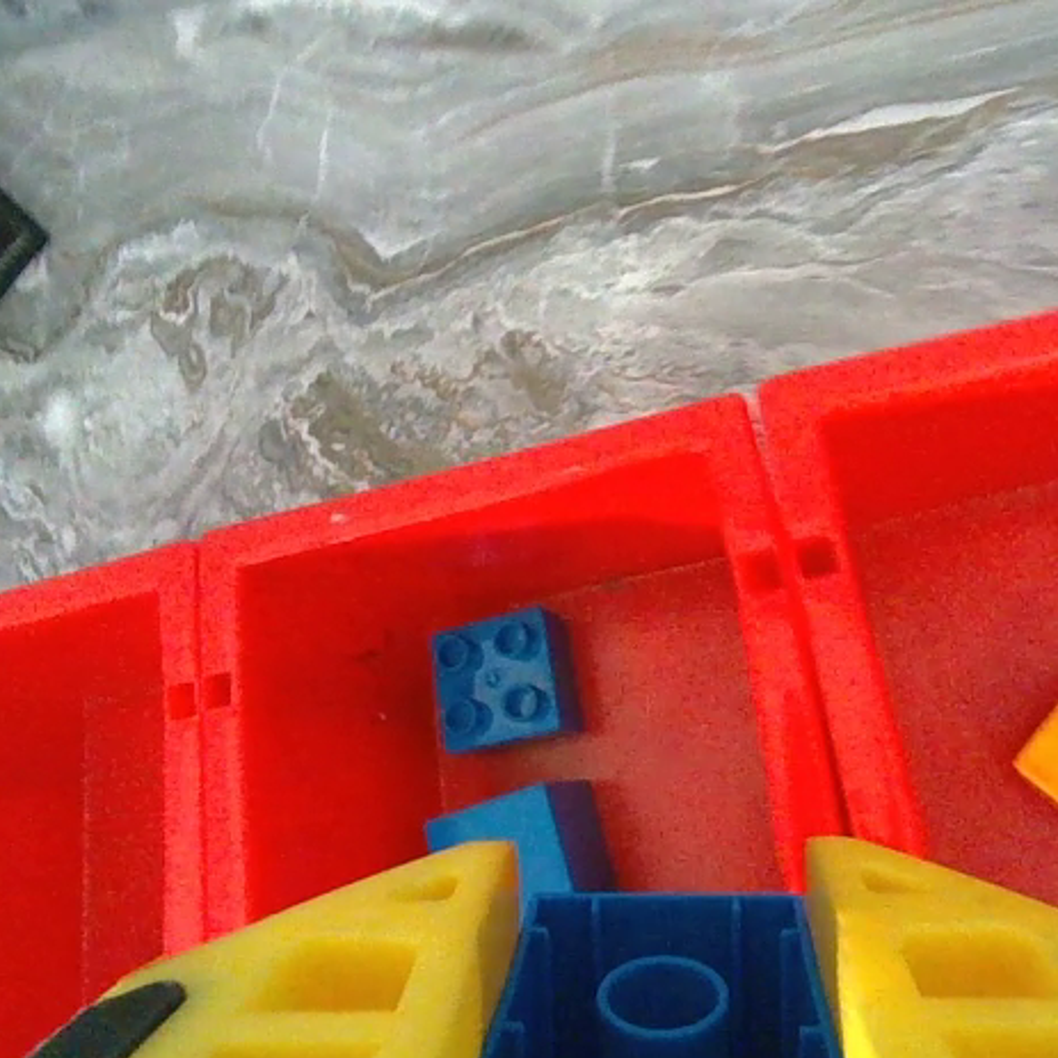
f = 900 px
**The blue lego @ column 501, row 668 narrower than 3 inches?**
yes

**Using the wrist camera's axes, express the position of the blue brick @ column 551, row 823 relative to the blue lego @ column 501, row 668 as left/right, up/down and forward/back distances.**
right 0.6 inches; down 1.3 inches; back 0.9 inches

